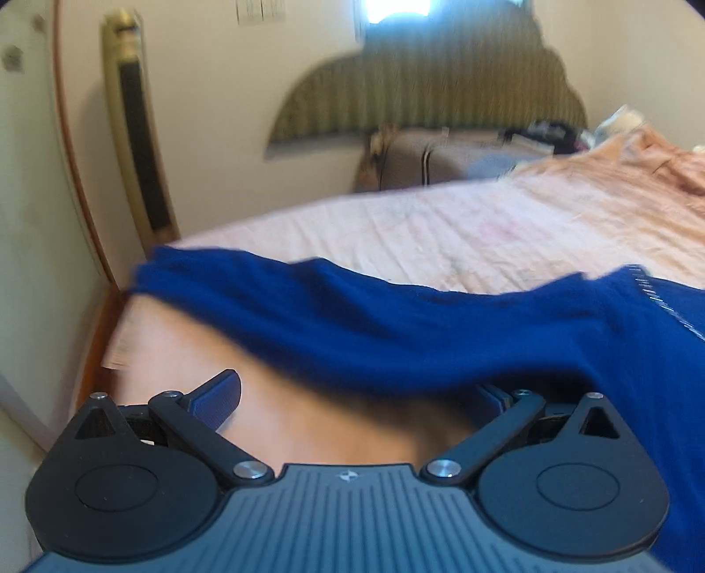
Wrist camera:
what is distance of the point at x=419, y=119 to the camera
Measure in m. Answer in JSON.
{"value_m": 1.214}
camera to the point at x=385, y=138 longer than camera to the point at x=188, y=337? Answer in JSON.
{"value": true}
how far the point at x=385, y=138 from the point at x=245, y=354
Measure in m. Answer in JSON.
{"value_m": 1.110}
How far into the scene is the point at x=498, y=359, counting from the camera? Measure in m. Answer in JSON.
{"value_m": 0.132}
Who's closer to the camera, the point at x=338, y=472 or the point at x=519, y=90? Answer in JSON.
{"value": "point at x=338, y=472"}
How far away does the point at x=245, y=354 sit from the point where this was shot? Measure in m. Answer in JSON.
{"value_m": 0.191}
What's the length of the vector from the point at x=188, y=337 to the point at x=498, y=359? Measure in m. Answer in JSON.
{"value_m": 0.188}
